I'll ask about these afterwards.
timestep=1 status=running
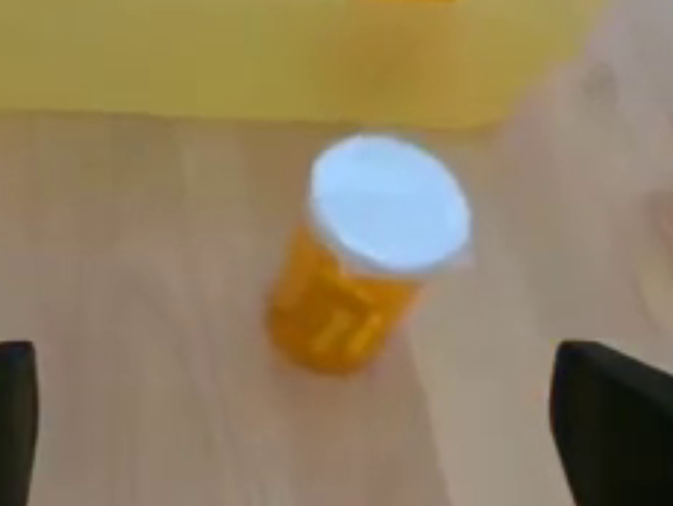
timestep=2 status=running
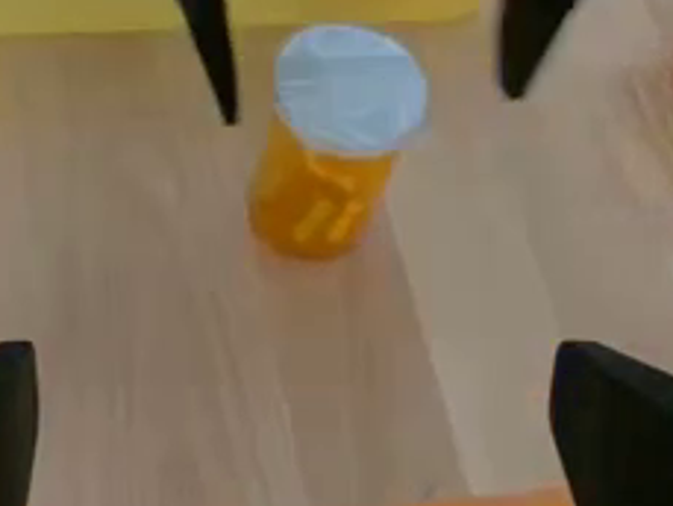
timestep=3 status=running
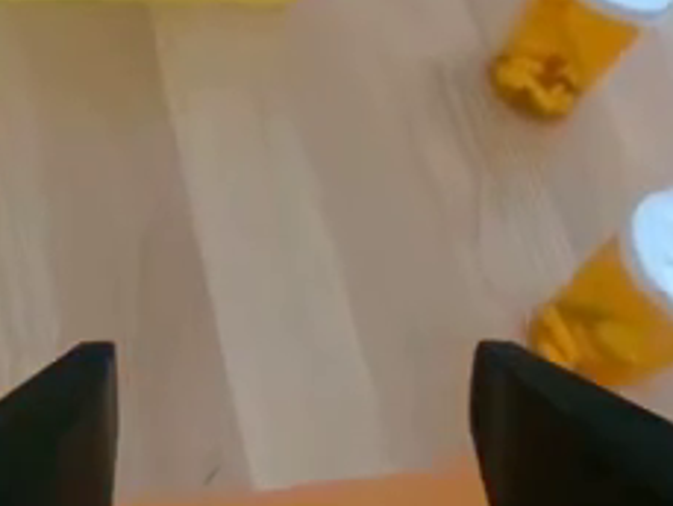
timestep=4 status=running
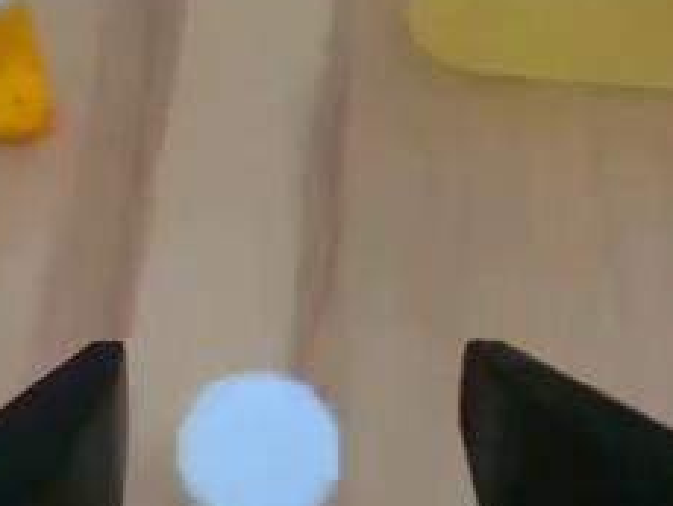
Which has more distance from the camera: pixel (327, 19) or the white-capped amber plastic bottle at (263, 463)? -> Pixel (327, 19) sits farther back.
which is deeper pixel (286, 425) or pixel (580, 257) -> It's pixel (580, 257).
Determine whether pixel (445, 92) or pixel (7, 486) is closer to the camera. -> Pixel (7, 486).
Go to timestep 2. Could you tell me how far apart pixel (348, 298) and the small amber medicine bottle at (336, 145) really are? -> Best guess: 0.067 metres.
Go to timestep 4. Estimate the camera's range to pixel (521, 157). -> Around 0.252 metres.
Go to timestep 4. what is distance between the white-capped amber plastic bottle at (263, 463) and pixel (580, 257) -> They're about 0.118 metres apart.
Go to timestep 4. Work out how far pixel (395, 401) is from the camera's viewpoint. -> Its depth is about 0.222 metres.
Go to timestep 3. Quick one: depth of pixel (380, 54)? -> Depth: 0.382 metres.
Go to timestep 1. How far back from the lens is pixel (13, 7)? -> Estimated at 0.279 metres.
